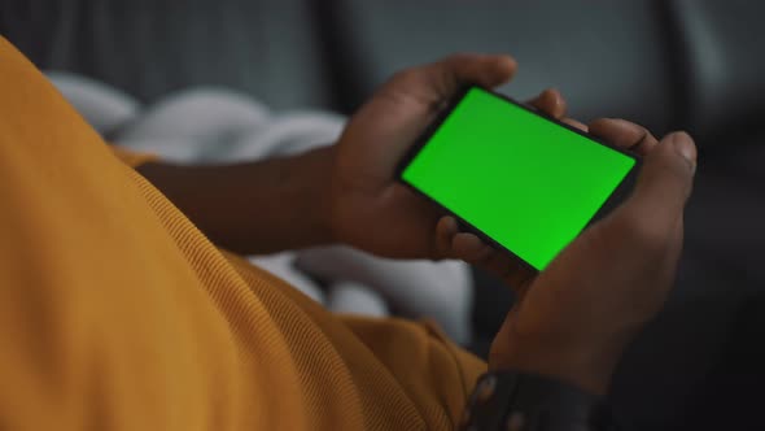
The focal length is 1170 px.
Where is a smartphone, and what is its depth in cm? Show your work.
Position in the image: (516, 175)
Edge pixels: (412, 147), (623, 196)
Size in pixels = sqrt((623 - 412)^2 + (196 - 147)^2) = 217 px
Real size ≈ 11.3 cm
Depth = focal length * real size / size in pixels = 1170 * 11.3 / 217 = 60.9 cm
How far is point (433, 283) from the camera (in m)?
0.820
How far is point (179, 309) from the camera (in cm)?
47.6
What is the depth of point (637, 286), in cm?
48.8
